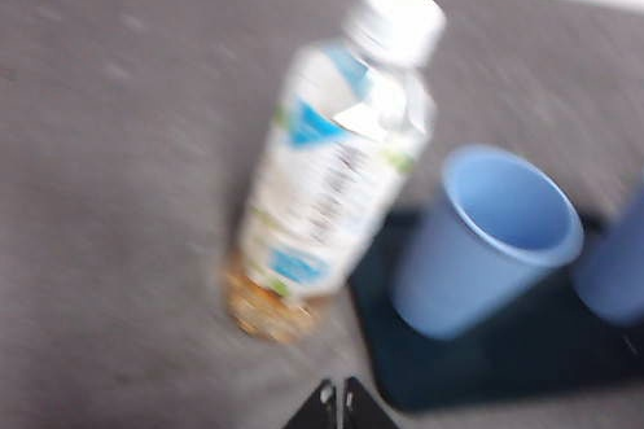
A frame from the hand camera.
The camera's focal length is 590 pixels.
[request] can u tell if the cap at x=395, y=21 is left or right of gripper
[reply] right
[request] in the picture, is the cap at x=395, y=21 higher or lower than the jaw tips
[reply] higher
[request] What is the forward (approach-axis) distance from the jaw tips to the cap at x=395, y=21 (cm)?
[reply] 13.2
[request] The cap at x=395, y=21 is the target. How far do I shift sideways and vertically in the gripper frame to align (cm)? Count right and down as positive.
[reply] [2.0, -7.6]
